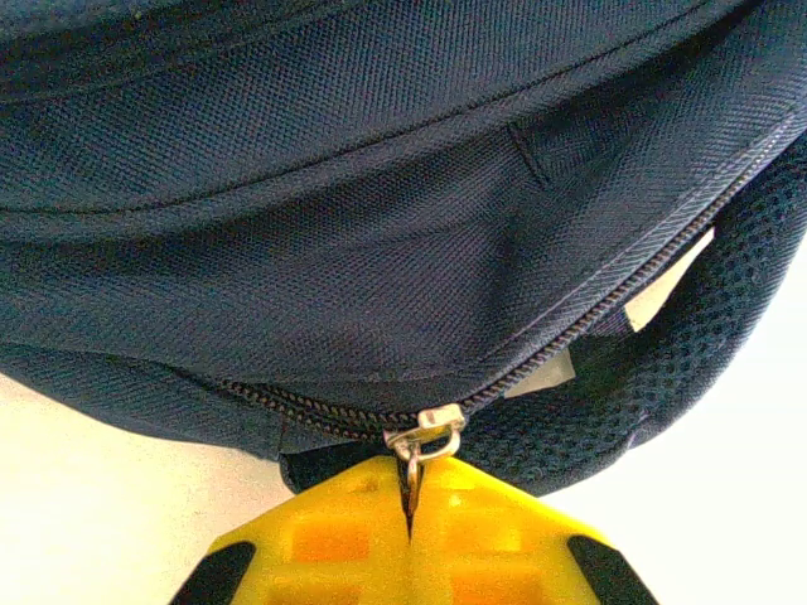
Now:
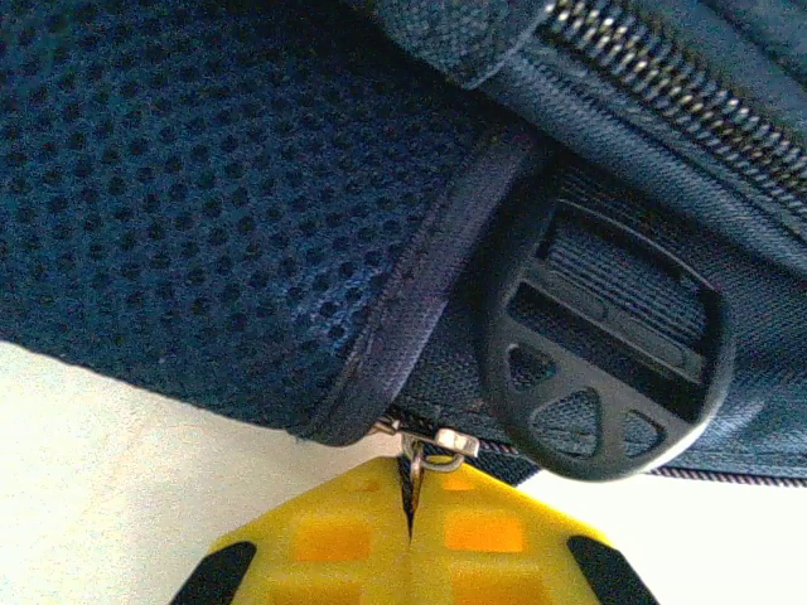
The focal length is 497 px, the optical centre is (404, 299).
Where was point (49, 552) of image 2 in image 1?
out of view
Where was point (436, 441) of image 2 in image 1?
moved
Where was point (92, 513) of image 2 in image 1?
out of view
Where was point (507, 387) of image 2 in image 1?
moved
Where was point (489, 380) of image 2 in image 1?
moved
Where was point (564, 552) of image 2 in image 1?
on the gripper
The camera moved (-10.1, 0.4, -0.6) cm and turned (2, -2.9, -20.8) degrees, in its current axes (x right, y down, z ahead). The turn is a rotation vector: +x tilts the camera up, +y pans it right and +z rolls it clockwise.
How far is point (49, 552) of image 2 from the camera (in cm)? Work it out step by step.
Same point in image 1: out of view, so can't triangulate
Depth ≈ 10.1 cm
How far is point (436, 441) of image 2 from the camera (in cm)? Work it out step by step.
Same point in image 1: it moved, so can't triangulate
Depth ≈ 8.0 cm
